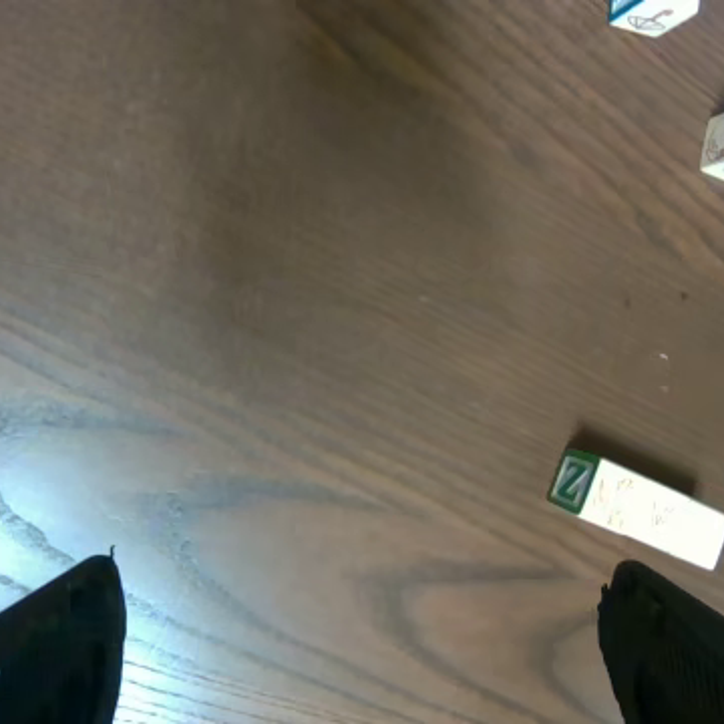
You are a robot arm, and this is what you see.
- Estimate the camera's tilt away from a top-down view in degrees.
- 17°
